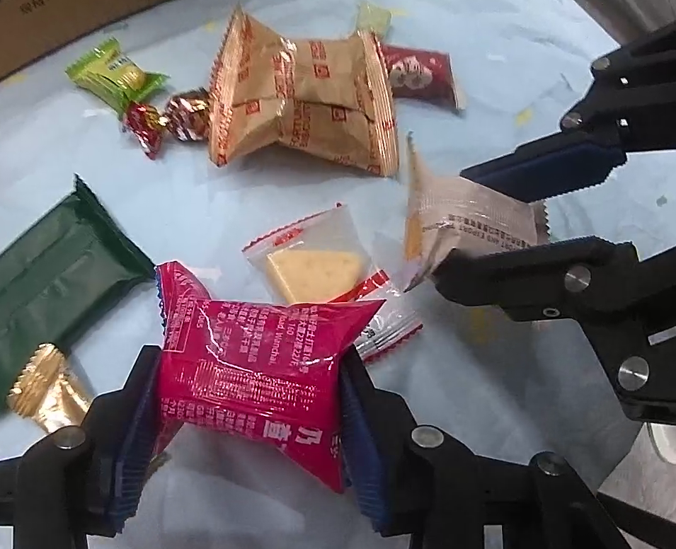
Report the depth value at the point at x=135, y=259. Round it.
14 centimeters

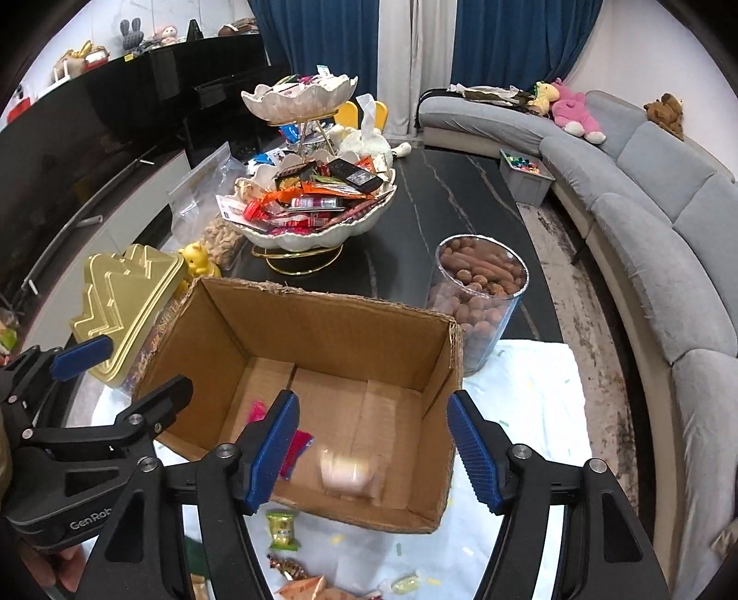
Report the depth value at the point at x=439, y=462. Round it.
16 centimeters

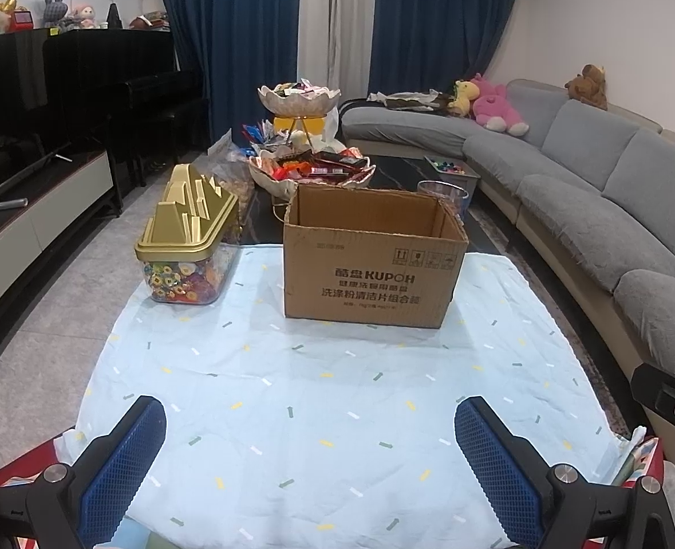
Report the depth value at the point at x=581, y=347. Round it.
105 centimeters

